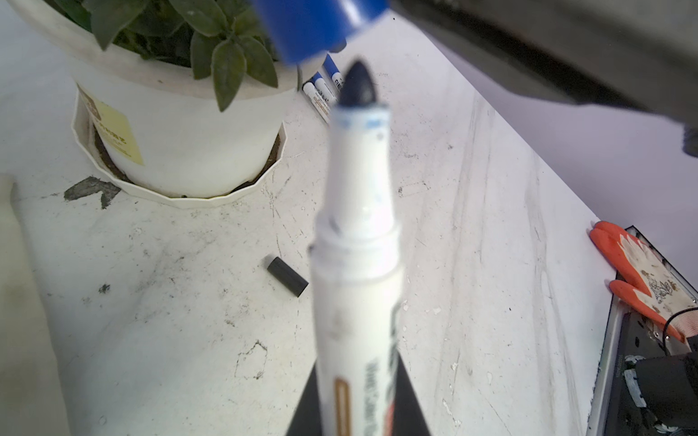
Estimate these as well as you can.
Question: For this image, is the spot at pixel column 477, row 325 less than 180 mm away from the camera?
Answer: No.

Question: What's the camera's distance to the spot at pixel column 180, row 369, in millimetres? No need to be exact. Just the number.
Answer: 211

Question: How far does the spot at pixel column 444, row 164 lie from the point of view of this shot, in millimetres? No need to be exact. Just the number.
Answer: 415

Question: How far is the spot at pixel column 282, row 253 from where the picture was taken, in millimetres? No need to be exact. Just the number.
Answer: 271

